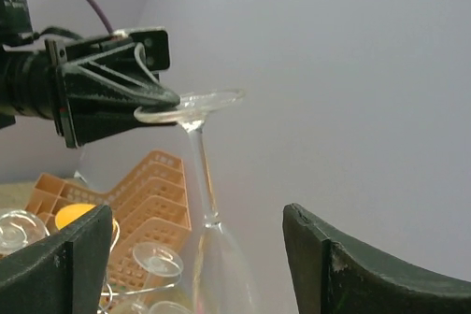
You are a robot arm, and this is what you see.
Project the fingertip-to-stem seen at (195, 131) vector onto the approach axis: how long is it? Approx. 75 millimeters
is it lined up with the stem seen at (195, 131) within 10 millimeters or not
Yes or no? No
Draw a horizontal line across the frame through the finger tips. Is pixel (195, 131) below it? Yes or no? No
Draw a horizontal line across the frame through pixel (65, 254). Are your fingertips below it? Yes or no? No
